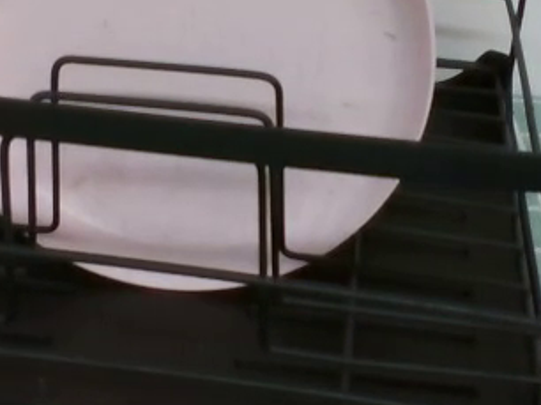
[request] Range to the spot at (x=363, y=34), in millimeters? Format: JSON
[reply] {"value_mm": 390}
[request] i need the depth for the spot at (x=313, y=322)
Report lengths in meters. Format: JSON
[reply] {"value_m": 0.409}
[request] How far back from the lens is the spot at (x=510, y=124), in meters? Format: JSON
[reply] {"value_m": 0.530}
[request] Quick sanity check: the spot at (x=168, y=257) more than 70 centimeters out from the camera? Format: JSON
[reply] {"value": false}
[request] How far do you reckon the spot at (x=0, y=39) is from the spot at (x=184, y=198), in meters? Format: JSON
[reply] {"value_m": 0.092}
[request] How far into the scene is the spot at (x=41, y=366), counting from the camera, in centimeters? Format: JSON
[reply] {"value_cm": 37.6}
